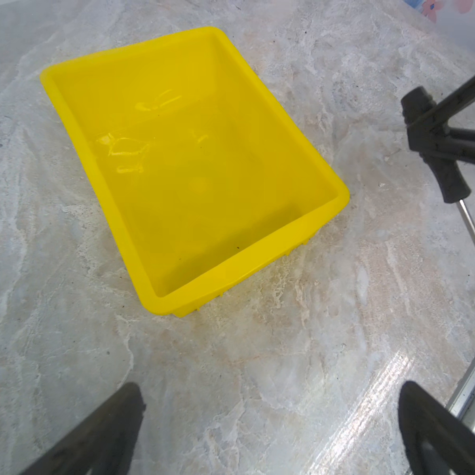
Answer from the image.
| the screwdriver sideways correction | 12 centimeters to the right |
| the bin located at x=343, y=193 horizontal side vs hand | right |
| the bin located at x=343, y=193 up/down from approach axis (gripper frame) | 2 centimeters up |
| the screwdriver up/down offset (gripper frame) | 4 centimeters up |
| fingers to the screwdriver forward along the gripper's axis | 11 centimeters |
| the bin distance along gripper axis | 16 centimeters |
